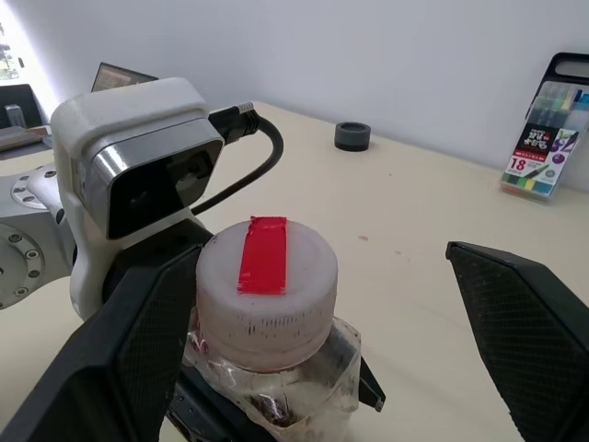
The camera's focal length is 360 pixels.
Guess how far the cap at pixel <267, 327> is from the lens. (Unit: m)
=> The depth is 0.091 meters.
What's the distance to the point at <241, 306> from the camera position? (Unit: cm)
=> Roughly 9.0 centimeters from the viewpoint.
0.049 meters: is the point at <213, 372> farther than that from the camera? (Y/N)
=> Y
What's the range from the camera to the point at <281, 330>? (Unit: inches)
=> I'd estimate 3.6 inches.
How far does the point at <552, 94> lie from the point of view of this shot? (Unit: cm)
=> It's roughly 50.9 centimeters from the lens.
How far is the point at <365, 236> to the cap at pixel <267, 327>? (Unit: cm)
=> Around 35.2 centimeters.
